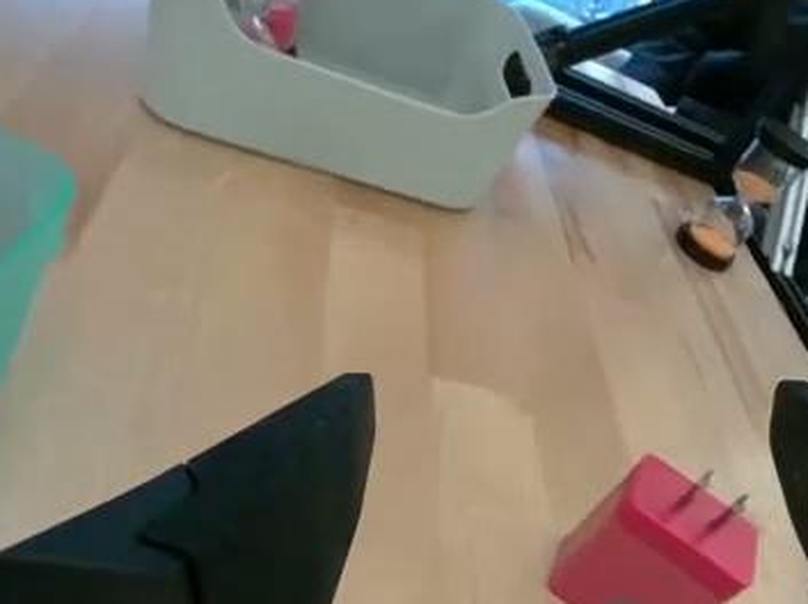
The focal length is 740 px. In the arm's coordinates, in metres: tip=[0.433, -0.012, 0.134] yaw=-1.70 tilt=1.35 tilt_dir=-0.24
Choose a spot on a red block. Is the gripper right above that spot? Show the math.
Red block: pixel (651, 552)
Spot straight below the gripper: below the picture
Gap right in the picture ≈ 0.089 m
Gap up in the picture ≈ 0.066 m
Picture right, in the arm's axes = (cos(yaw), sin(yaw)) = (cos(-1.70), sin(-1.70)) = (-0.129, -0.992)
Picture up, in the arm's axes = (-sin(yaw), cos(yaw)) = (0.992, -0.129)
Move = gap right × picture right + gap up × picture up = 0.089 × (-0.129, -0.992) + 0.066 × (0.992, -0.129) = (0.054, -0.097) m
Target = tip + move = (0.433, -0.012) + (0.054, -0.097) = (0.487, -0.109) m
Length of the move = √(0.054² + (-0.097)²) = 0.111 m
Lined up (within 0.02 m)? 0.111 ≥ 0.02, so no
